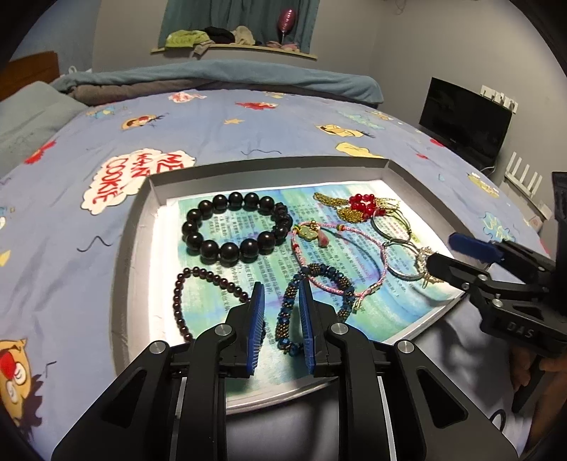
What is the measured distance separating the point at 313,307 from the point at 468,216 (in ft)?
1.12

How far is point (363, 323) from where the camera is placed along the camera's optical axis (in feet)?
0.42

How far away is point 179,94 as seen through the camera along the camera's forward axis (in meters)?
0.62

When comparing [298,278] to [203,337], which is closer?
[203,337]

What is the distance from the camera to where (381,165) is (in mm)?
264

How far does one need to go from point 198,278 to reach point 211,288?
0.01 m

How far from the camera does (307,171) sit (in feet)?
0.77

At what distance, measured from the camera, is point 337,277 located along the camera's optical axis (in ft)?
0.50

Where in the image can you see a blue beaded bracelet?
(340, 280)

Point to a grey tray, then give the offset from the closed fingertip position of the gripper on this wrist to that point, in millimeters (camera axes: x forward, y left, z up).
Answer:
(142, 220), offset (21, 115, 46)

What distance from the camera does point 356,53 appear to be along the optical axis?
167.1cm

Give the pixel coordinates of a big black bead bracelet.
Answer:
[198,216]

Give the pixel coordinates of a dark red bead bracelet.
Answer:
(177, 294)

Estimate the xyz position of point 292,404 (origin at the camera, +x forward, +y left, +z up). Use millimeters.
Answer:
(88, -5, -88)

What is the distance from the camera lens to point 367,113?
0.77 meters

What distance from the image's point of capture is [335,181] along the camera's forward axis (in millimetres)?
253

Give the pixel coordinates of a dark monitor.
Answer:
[464,121]

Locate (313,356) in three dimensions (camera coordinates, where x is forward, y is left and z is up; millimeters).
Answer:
(67, -10, -42)

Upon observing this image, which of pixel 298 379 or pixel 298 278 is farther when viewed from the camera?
pixel 298 278

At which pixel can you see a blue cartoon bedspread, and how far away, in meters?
(248, 149), 0.305 meters

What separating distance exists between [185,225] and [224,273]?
0.05 meters

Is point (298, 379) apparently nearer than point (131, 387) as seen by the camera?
No

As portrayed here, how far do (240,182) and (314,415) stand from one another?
0.669 ft
